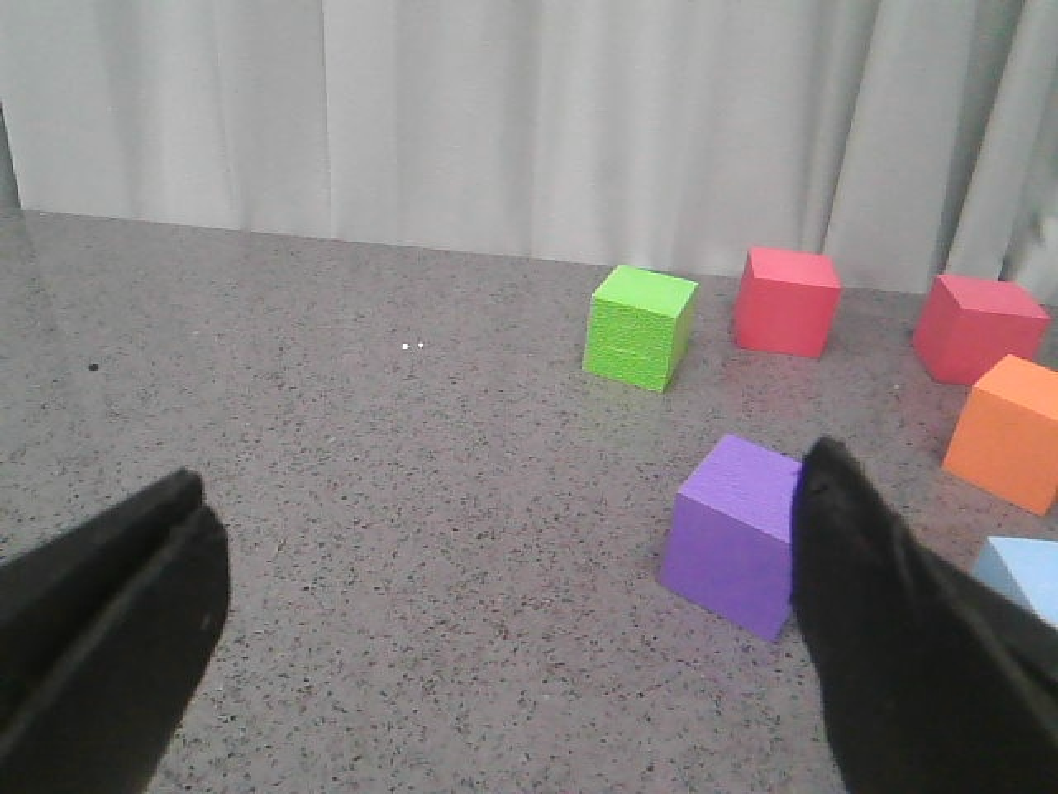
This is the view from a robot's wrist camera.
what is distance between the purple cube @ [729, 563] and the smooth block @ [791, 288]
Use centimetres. 27.8 cm.
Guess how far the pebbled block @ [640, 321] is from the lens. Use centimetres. 53.8 cm.
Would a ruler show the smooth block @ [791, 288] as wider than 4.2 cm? Yes.
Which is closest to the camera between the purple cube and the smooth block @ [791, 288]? The purple cube.
